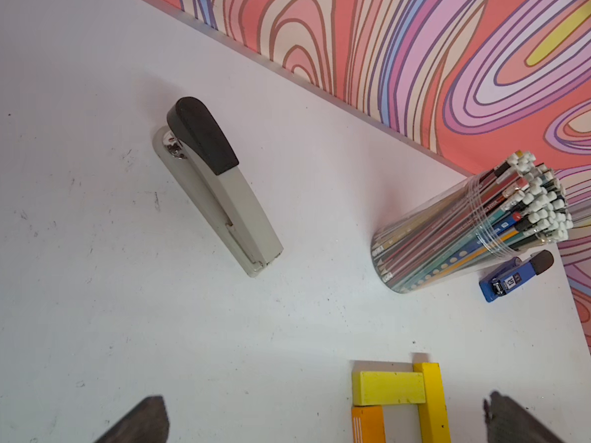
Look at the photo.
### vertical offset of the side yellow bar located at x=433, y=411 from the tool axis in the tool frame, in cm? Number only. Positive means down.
23.5

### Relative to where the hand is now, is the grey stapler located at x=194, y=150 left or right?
left

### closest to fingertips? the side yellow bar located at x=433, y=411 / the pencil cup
pencil cup

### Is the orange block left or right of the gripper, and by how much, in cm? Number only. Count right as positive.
4.5

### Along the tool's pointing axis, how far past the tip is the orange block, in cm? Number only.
13.0

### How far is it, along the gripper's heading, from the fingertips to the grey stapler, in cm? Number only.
20.3

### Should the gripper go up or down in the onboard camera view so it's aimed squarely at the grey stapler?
up

